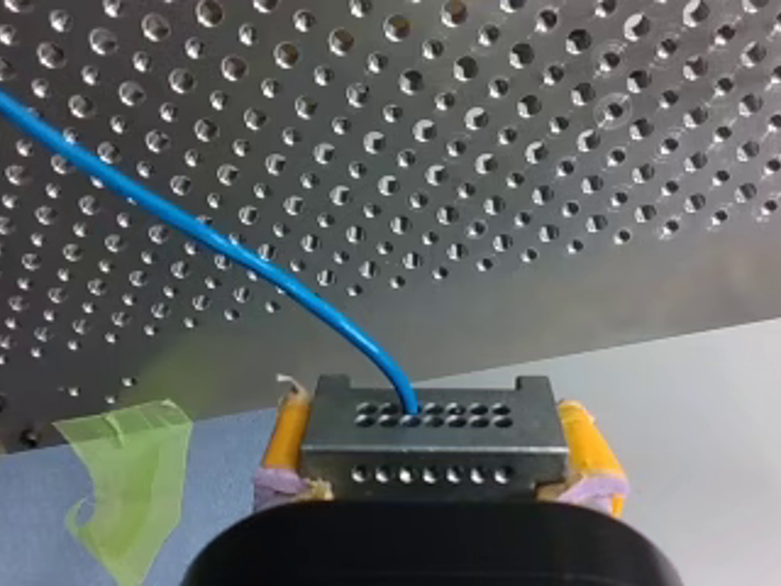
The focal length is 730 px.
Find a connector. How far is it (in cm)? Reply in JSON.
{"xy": [418, 428], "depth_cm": 11.6}
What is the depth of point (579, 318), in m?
0.35
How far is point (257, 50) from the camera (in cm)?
25.9
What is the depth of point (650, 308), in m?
0.35
